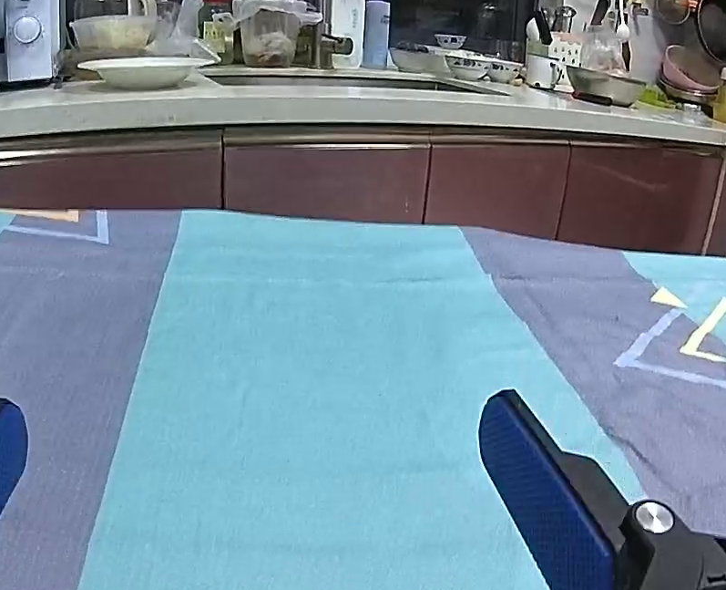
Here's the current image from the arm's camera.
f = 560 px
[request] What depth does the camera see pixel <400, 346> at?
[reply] 0.353 metres
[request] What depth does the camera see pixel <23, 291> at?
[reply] 0.350 metres
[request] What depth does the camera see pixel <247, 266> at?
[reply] 0.426 metres
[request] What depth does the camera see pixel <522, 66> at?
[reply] 1.465 metres
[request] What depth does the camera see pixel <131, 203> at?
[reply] 0.727 metres
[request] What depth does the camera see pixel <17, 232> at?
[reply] 0.437 metres
